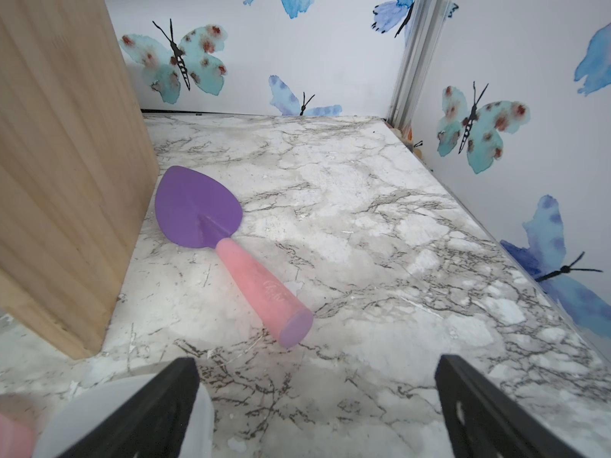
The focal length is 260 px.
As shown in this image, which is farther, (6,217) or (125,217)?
(125,217)

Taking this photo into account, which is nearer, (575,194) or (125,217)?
(125,217)

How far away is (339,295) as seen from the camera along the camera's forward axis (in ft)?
0.672

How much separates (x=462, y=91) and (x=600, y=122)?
180 mm

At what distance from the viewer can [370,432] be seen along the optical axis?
145 millimetres

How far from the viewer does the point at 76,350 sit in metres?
0.152

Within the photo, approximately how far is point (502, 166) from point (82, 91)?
0.418m

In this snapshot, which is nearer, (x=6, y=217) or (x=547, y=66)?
(x=6, y=217)

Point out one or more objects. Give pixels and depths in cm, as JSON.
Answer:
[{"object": "trowel", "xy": [195, 206], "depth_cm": 25.0}]

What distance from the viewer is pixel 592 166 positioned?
23.3cm

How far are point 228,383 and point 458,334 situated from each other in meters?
0.165

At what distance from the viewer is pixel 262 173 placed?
1.021 feet

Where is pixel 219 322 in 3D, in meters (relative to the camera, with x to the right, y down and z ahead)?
(-0.060, 0.061, 0.181)

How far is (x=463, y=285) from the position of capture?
0.222 meters

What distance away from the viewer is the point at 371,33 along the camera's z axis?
1.360ft

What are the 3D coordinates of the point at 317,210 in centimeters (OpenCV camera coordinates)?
(1.3, -1.8, 27.4)

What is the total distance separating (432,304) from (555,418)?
0.296ft

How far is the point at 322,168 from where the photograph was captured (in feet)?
1.090
